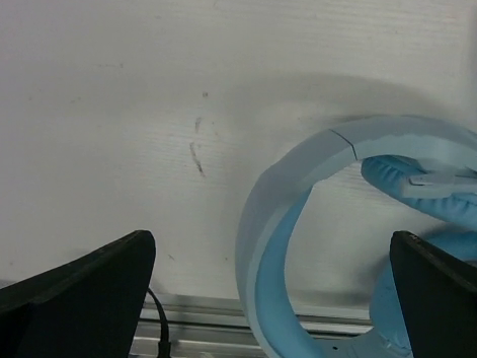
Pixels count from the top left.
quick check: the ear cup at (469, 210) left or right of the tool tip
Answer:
Right
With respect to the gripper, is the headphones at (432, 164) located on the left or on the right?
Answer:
Right
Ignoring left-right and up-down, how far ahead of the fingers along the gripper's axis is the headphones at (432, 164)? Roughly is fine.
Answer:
Approx. 71 millimeters
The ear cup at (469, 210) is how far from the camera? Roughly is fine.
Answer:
Approx. 225 millimeters
